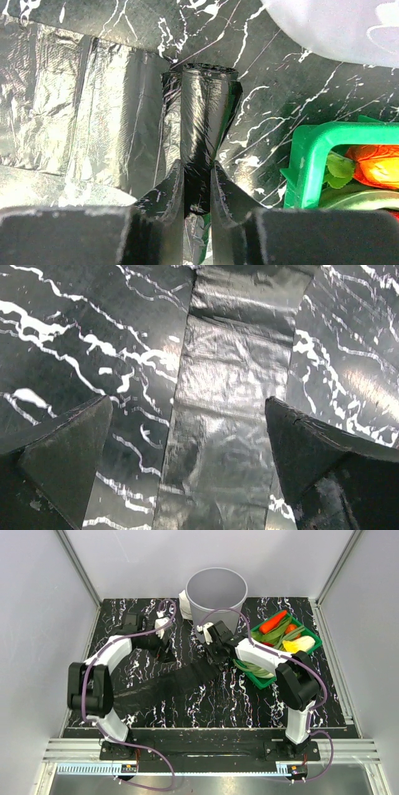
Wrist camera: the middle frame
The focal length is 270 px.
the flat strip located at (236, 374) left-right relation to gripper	right
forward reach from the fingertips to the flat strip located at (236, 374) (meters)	0.09
